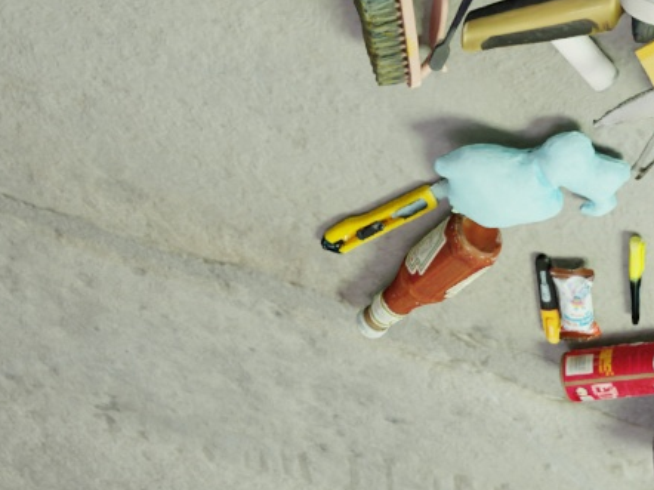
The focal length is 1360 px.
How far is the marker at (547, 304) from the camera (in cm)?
135.1
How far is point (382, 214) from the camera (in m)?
1.292
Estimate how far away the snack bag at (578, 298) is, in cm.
133.8
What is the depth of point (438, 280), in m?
1.298
